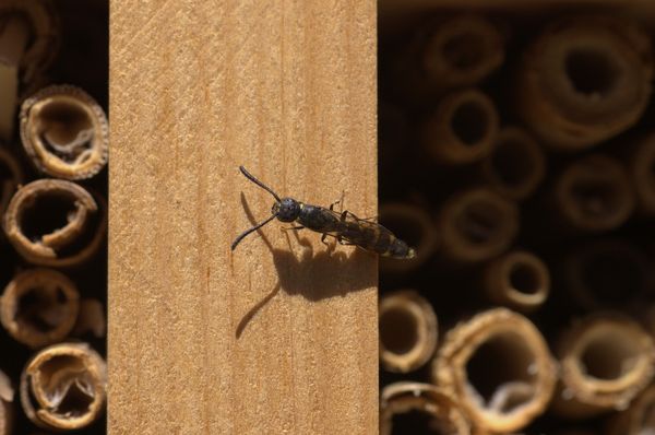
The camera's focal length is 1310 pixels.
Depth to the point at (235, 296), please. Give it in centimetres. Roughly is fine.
8 centimetres
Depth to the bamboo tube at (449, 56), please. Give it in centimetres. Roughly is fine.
10 centimetres
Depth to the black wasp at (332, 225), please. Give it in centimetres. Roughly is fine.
8 centimetres
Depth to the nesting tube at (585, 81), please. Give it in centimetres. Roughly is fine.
11 centimetres
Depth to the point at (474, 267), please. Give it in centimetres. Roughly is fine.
11 centimetres
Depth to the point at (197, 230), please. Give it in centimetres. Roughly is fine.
8 centimetres
